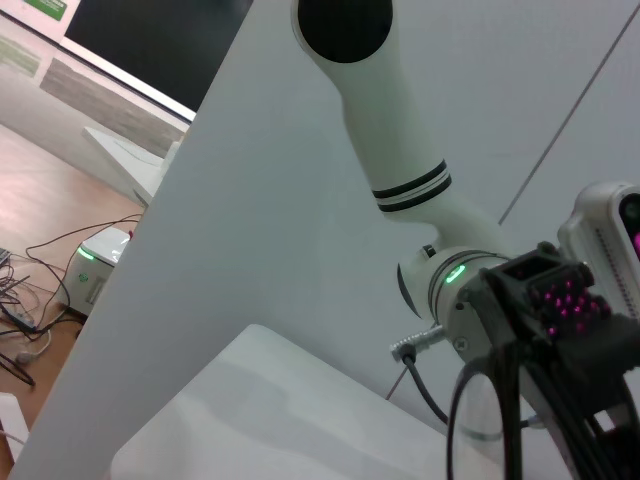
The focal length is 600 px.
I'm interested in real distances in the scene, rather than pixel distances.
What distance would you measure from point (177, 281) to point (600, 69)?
47.9 cm

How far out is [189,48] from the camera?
6.617 feet

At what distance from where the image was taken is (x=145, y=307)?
2.147 feet

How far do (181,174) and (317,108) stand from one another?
0.157 meters

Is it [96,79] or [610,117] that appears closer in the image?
[610,117]

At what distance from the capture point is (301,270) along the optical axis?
0.644 meters

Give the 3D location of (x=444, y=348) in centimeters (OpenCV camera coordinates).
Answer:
(12.7, 11.6, 65.4)

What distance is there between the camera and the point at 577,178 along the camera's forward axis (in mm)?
614

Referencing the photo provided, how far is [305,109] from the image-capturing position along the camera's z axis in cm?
61.3

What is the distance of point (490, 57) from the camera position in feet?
1.960

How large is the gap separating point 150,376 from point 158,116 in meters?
1.784

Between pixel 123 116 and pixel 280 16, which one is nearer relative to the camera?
pixel 280 16

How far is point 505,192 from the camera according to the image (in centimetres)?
61.8

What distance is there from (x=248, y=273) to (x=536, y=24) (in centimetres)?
38.1

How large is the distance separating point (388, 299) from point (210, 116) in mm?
265

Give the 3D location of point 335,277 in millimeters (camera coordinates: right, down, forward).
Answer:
(9, 38, 643)

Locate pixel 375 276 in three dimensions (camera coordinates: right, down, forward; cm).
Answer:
(5.2, 3.7, 64.0)

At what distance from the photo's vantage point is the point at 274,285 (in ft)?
2.127

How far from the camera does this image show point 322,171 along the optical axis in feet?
2.047

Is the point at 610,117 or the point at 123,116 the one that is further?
the point at 123,116

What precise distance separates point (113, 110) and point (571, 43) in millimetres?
2004
